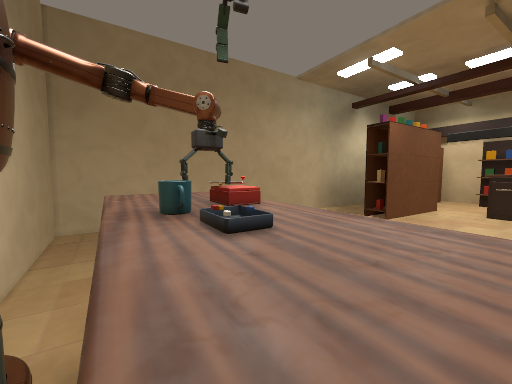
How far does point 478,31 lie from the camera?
3.98m

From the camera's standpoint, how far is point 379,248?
351 mm

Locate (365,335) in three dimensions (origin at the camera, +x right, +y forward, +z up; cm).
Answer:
(7.5, 16.2, -9.8)

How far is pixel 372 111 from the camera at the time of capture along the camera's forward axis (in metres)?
7.71

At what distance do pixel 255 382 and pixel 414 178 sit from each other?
257.65 inches

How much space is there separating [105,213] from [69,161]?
12.968ft

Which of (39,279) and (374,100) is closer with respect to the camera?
(39,279)

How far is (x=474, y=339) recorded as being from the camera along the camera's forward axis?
0.16 metres

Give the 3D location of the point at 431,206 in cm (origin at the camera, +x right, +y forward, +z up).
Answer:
(449.2, 607.2, -37.1)

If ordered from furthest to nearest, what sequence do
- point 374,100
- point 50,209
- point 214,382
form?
point 374,100
point 50,209
point 214,382

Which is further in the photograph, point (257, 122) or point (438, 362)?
point (257, 122)

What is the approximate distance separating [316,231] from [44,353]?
5.545ft

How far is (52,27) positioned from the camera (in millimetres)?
3488

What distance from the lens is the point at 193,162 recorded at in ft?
15.48

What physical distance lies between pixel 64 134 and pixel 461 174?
10797mm

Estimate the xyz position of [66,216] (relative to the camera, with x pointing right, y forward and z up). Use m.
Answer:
(-2.967, 3.715, -0.384)

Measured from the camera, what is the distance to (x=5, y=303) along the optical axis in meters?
1.76

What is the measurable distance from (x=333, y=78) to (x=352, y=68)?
732mm

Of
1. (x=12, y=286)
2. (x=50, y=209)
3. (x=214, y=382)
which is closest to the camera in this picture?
(x=214, y=382)

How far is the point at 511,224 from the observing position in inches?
179.20

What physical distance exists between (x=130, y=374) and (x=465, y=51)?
22.160ft

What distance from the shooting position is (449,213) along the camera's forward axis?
5.83m

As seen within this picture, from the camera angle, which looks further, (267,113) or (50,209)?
(267,113)
